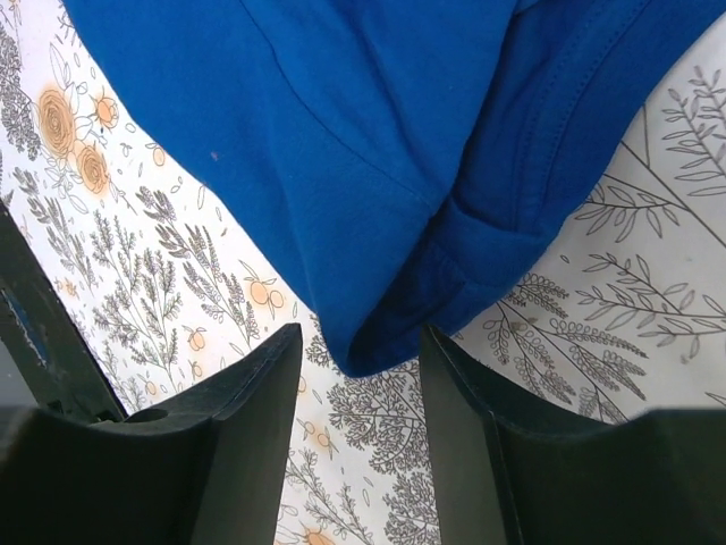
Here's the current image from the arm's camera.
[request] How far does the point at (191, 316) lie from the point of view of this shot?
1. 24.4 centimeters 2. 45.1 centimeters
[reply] 1
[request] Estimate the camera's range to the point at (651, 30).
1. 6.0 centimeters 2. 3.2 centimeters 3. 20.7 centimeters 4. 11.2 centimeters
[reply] 4
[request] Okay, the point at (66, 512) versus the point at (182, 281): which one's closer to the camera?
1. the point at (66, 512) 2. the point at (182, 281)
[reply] 1
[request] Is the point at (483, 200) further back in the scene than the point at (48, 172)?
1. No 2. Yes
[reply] 1
